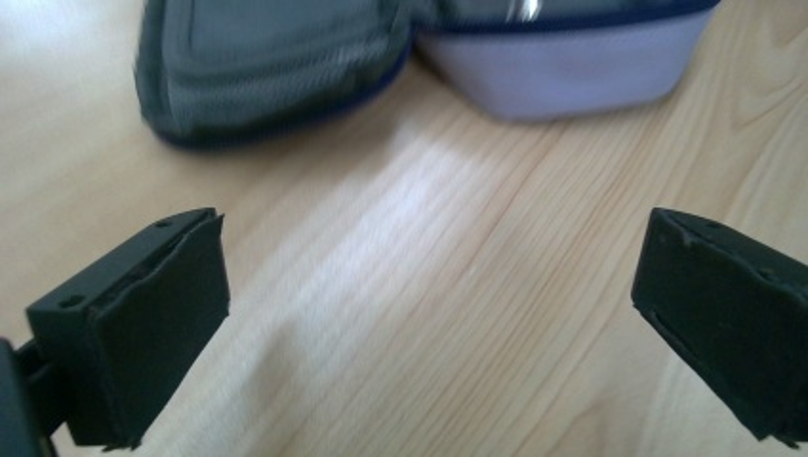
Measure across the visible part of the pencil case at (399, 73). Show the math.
True span ≈ 20.9 cm
Endpoints: (136, 73), (681, 73)
Span in pixels = 681 - 136 = 545 px
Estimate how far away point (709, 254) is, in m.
0.070
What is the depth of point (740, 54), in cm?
19.9
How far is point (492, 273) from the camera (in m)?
0.137
